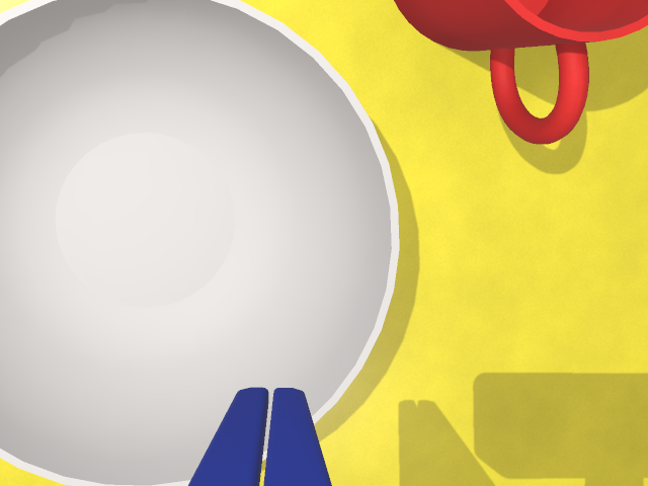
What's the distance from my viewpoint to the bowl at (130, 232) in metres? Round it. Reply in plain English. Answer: 0.36 m.
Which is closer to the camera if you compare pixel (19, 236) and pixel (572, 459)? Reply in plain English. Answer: Pixel (19, 236) is nearer the lens.
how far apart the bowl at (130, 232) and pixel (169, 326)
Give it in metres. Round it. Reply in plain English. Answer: ~0.04 m
